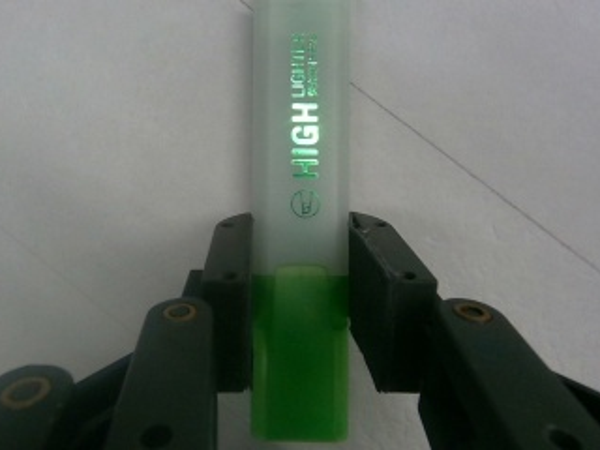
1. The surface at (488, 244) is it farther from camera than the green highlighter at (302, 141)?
Yes
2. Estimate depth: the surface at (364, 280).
Approximately 8.1 centimetres
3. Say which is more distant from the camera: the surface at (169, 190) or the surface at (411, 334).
The surface at (169, 190)
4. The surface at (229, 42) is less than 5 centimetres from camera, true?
No
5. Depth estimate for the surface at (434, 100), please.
Approximately 12.0 centimetres
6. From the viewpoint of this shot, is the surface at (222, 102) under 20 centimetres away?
Yes
